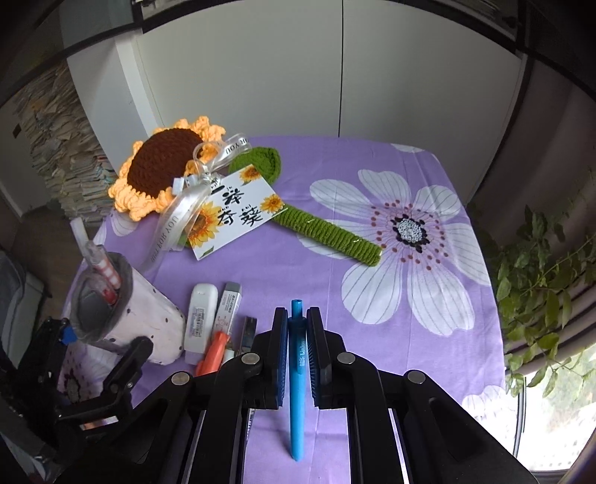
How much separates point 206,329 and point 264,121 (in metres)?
0.552

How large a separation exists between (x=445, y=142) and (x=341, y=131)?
32.0 centimetres

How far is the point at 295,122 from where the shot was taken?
21.23 inches

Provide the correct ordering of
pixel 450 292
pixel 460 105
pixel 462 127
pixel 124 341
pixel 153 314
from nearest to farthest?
pixel 124 341, pixel 153 314, pixel 450 292, pixel 460 105, pixel 462 127

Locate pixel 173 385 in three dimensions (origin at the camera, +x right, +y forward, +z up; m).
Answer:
(-0.041, 0.060, -0.044)

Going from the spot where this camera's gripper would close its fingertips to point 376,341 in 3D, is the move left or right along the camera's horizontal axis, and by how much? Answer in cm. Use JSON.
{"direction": "right", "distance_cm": 7.1}

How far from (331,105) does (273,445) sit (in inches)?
25.39

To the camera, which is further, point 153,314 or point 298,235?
point 298,235

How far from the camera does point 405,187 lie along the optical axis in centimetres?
29.3

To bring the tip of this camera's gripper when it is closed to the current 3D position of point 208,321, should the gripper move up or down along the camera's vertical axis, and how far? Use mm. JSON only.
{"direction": "down", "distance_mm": 23}

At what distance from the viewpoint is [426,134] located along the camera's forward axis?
1.661 feet

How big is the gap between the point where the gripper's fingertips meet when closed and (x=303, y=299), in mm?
84

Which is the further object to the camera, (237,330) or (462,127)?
(462,127)

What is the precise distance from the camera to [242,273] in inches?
9.06

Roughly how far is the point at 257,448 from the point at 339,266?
0.626 feet

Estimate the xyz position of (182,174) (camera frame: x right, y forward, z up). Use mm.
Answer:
(-152, 268, 108)

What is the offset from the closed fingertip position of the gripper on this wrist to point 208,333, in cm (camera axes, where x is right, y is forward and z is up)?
(-7.9, 5.4, -3.2)

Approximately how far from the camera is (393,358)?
0.176m

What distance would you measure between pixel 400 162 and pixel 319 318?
12.96 inches

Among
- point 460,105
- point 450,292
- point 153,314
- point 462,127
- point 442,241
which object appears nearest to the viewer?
point 153,314

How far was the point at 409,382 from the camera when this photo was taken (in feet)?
0.202

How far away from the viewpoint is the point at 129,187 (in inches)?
10.17

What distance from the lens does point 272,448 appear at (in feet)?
0.451

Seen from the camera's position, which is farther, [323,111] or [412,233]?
[323,111]

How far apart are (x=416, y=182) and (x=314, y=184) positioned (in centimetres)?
15.7

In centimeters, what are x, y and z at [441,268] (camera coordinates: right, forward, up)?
(16.4, 22.2, -1.6)

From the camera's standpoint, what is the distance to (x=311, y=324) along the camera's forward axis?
0.102 m
